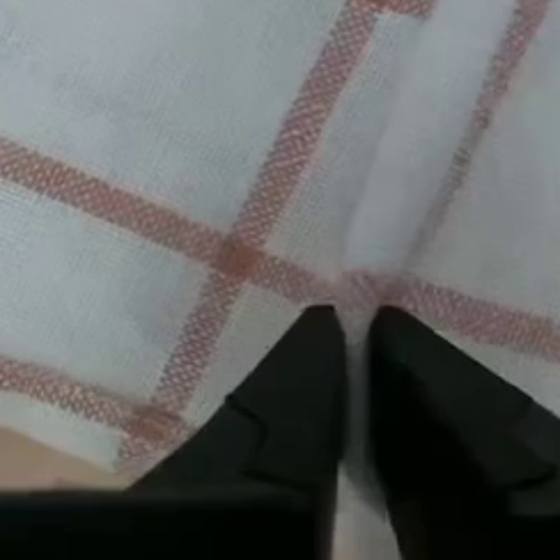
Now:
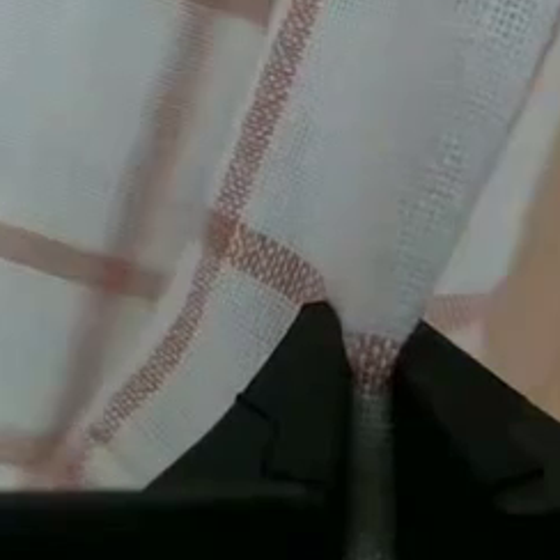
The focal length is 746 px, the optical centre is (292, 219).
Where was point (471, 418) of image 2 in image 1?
on the gripper
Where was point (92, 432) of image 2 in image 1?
hidden
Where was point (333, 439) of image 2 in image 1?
on the gripper
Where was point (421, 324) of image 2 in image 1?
on the gripper
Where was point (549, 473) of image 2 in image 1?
on the gripper
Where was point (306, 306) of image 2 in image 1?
on the gripper
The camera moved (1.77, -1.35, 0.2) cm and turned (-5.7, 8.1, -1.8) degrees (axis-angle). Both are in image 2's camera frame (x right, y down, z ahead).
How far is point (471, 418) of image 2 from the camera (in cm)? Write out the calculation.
Same point in image 1: it moves with the camera, so can't triangulate
Depth by eye: about 7.0 cm
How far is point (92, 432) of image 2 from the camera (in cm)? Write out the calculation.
Same point in image 1: hidden, so can't triangulate
Depth by eye: about 14.1 cm
